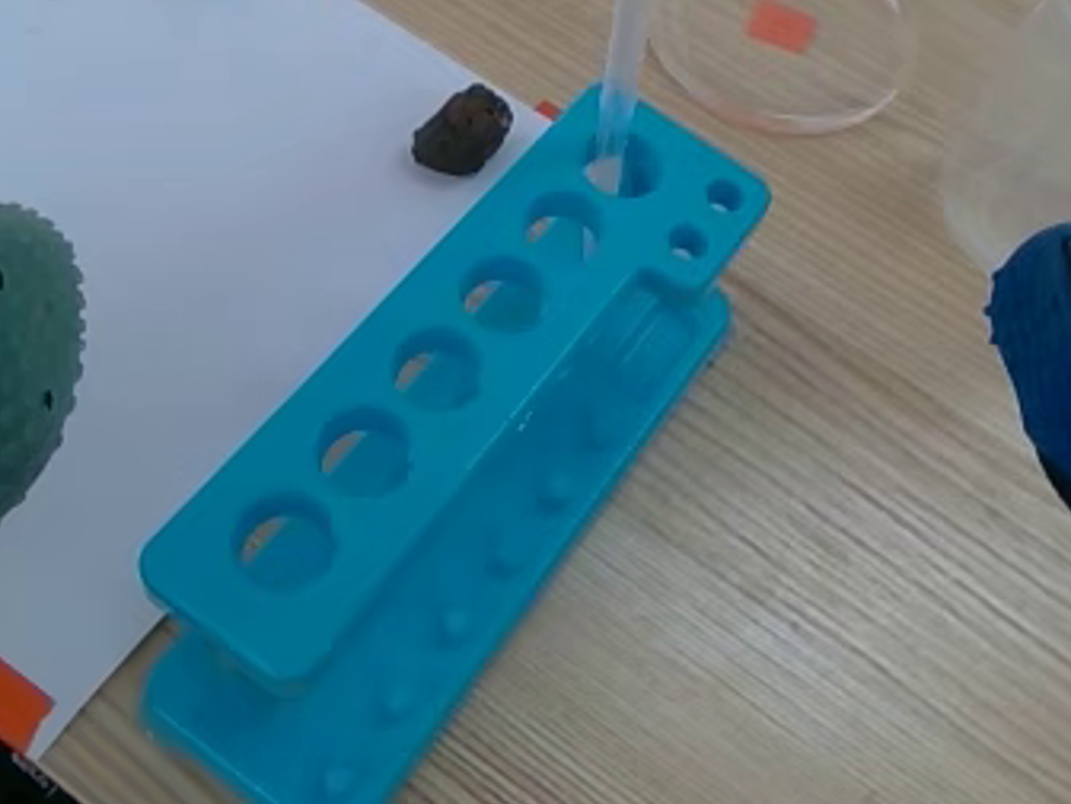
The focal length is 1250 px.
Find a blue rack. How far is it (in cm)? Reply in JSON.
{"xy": [371, 543], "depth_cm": 22.5}
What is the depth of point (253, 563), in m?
0.224
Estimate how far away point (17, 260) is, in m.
0.107
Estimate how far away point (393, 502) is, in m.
0.231
